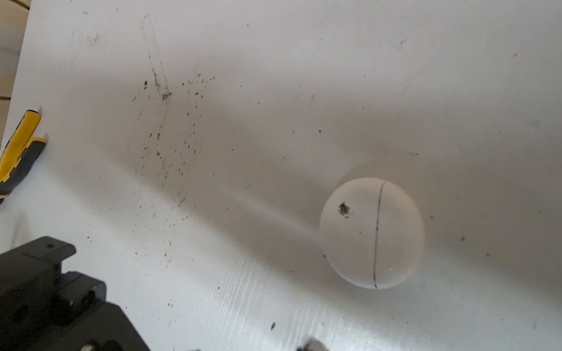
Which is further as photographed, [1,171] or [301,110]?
[1,171]

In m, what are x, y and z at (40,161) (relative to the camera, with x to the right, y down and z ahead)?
(-0.289, -0.016, 0.413)

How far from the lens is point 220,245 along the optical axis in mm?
251

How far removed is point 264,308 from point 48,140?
0.34 m

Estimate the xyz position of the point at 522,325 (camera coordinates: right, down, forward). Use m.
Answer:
(0.097, 0.057, 0.160)

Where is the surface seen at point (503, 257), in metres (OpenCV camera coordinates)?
(0.092, 0.032, 0.165)

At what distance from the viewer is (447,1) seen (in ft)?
0.60

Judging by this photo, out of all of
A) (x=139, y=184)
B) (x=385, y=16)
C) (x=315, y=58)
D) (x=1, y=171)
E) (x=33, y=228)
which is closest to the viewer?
(x=385, y=16)

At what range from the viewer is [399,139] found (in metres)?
0.19

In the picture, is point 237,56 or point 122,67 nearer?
point 237,56

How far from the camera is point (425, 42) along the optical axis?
0.19m

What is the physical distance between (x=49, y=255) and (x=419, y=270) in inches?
6.30

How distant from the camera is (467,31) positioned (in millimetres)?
179

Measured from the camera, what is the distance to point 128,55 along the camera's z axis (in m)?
0.33

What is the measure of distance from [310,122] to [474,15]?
0.304ft

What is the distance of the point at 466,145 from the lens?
0.576ft

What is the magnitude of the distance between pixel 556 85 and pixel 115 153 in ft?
1.04

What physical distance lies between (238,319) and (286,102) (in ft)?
0.44

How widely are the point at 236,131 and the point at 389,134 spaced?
10.3 cm

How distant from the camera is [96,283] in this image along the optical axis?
0.14 meters

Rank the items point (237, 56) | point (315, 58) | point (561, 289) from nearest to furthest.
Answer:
point (561, 289)
point (315, 58)
point (237, 56)

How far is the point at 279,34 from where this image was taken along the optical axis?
0.777 feet

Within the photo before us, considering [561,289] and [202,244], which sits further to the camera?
[202,244]
